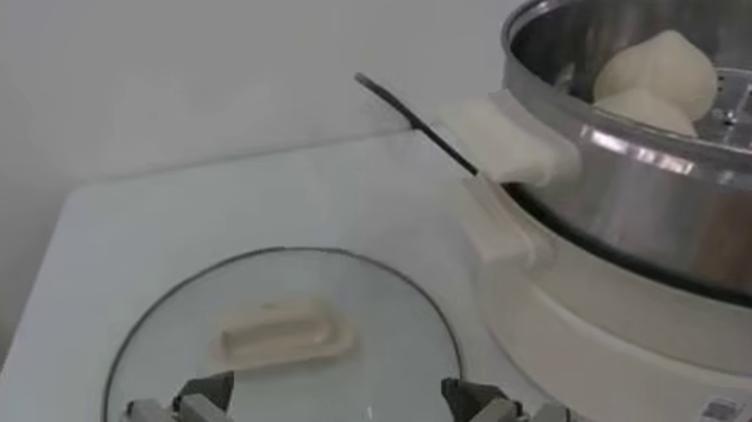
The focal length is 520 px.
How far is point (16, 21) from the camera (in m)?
0.511
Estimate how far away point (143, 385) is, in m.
0.411
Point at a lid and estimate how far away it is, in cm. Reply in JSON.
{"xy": [317, 306], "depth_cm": 40.4}
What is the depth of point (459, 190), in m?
0.366
